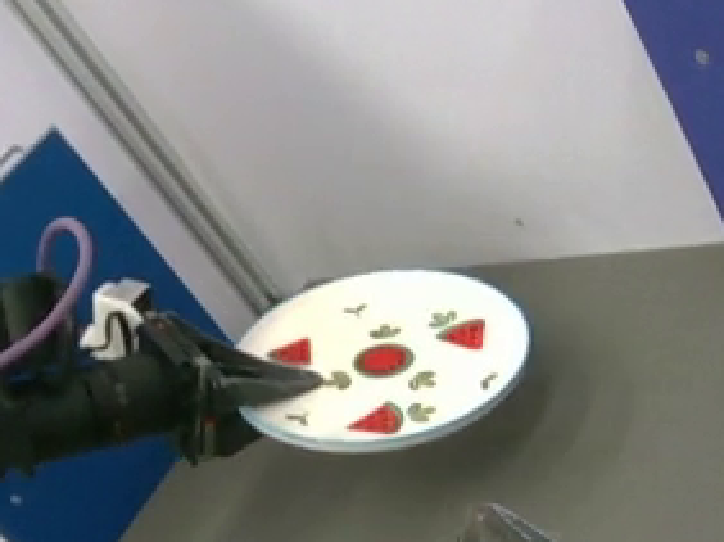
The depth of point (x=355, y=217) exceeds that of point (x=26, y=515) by 13.4 centimeters.
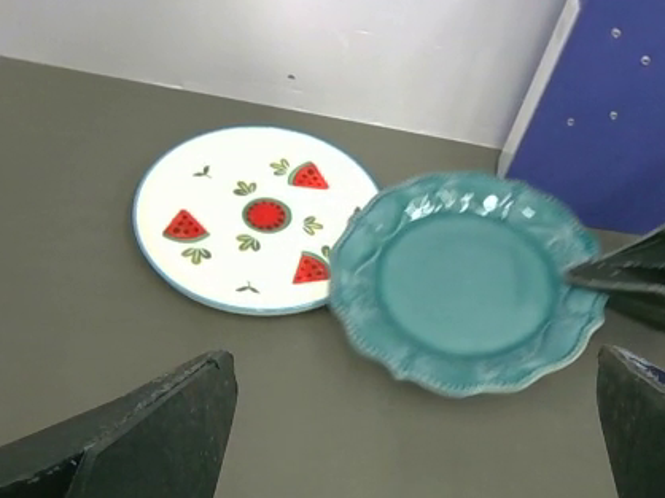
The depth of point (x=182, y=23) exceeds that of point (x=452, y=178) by 7.8 centimeters.
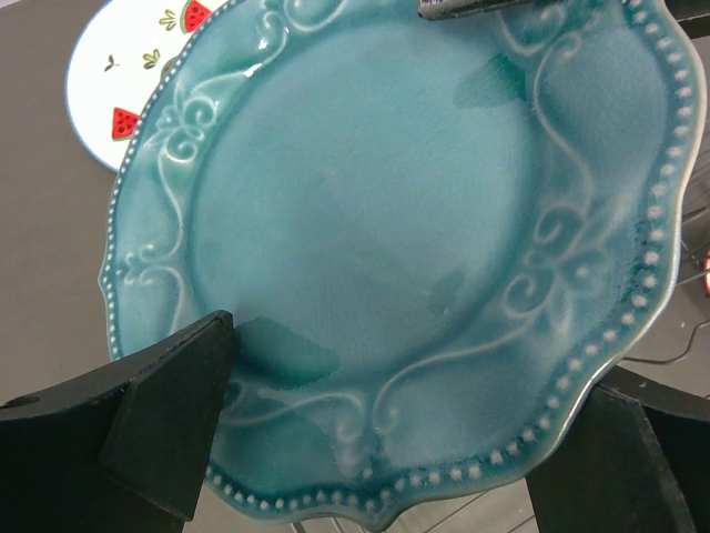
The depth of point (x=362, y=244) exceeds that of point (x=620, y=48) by 4.6 centimeters.
